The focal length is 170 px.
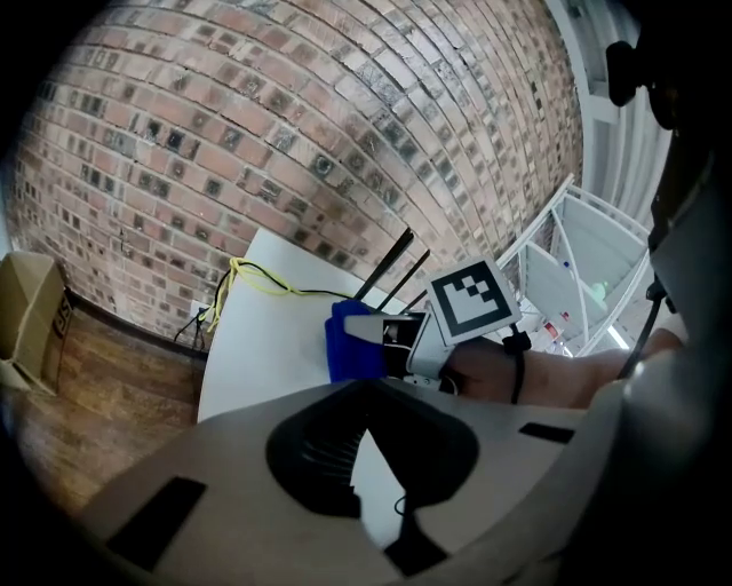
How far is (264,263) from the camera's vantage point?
0.321m

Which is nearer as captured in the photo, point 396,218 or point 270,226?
point 270,226

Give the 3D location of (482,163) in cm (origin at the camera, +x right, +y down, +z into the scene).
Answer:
(40.4, -44.6, 45.4)

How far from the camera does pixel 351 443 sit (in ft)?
0.276

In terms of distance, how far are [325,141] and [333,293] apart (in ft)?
1.203

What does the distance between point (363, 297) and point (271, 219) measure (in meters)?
0.332

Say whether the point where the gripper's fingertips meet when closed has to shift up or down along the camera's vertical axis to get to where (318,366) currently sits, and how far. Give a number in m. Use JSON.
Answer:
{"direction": "down", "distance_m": 0.061}

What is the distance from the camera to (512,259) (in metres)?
0.914

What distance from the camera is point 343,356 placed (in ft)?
0.702

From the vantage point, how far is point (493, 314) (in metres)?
0.117

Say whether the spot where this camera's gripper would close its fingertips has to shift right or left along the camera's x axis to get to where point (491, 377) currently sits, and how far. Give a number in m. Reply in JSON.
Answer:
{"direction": "right", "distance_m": 0.105}

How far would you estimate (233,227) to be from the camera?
0.377 m

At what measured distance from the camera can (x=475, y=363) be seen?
0.133 m

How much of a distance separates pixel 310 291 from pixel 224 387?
0.793ft

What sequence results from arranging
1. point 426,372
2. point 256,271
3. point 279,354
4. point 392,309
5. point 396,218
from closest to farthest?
point 426,372 → point 279,354 → point 256,271 → point 396,218 → point 392,309

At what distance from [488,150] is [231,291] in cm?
82.2

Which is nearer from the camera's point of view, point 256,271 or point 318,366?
point 318,366

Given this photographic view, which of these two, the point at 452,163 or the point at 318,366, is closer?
the point at 318,366

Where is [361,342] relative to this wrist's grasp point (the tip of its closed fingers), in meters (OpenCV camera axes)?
(-0.013, 0.013, 0.105)

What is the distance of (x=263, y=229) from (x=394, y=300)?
546mm

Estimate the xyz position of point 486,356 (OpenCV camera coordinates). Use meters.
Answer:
(0.109, 0.060, 0.133)

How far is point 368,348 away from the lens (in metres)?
0.211

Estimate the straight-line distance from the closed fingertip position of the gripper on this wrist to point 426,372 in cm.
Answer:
5.7

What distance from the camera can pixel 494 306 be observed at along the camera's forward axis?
11.8 cm

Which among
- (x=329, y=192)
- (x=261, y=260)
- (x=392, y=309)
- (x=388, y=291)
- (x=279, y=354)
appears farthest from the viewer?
(x=388, y=291)

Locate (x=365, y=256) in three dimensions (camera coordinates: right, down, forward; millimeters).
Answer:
(-3, -114, 576)

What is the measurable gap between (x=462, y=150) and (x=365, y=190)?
349 millimetres
